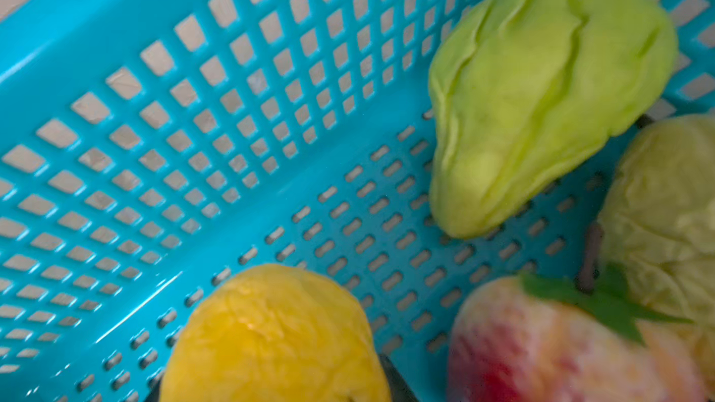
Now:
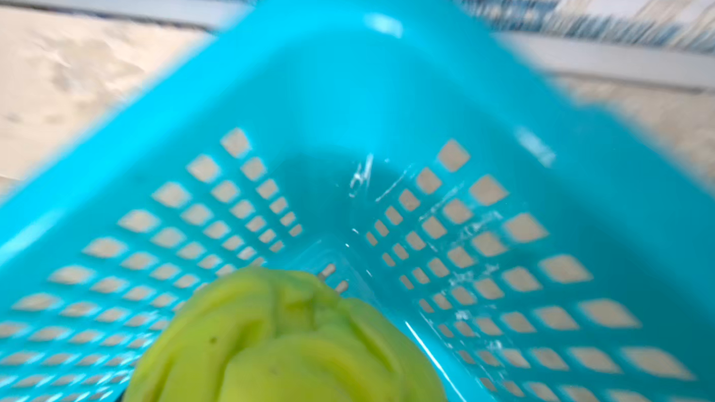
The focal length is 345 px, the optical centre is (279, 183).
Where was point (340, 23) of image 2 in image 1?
out of view
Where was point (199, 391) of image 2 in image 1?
moved
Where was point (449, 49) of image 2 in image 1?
out of view
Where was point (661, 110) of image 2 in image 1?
out of view
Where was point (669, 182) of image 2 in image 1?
out of view
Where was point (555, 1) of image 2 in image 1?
out of view
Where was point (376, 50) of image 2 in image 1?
out of view
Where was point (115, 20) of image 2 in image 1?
out of view
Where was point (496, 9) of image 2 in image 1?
out of view
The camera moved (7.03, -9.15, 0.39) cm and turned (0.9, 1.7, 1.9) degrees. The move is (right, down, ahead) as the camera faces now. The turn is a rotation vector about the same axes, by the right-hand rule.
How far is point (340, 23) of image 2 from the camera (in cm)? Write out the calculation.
In image 1: out of view, so can't triangulate
Depth by eye ≈ 7.6 cm
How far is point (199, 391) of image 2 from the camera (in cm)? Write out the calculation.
In image 1: it moved, so can't triangulate
Depth by eye ≈ 6.2 cm
